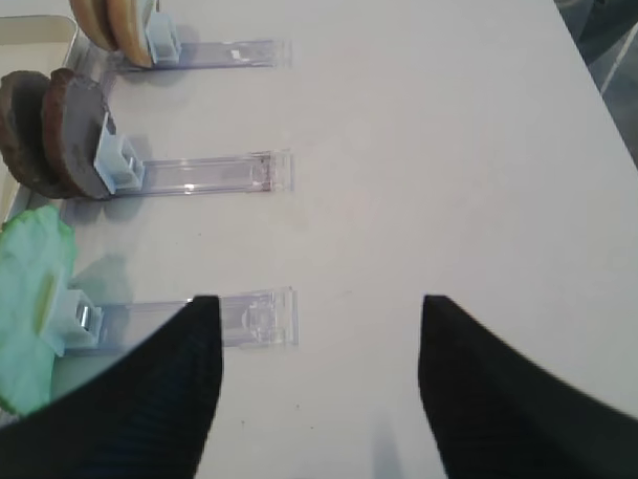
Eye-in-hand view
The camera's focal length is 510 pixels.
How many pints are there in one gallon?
Eight pints
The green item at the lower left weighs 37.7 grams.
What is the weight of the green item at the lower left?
The green item weighs 37.7 grams.
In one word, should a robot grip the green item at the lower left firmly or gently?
Gently
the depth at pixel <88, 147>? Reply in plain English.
Looking through the camera, pixel <88, 147> is about 0.359 m away.
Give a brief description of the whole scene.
Burger-style ingredients sit along the left side of a pale work surface, each attached to a white block beside a clear plastic strip. From top to bottom there are tan discs, dark brown discs and a green leafy piece. Two dark gripper fingers reach in from the bottom, and most of the surface is empty.
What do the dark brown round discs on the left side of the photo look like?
They look like burger patties.
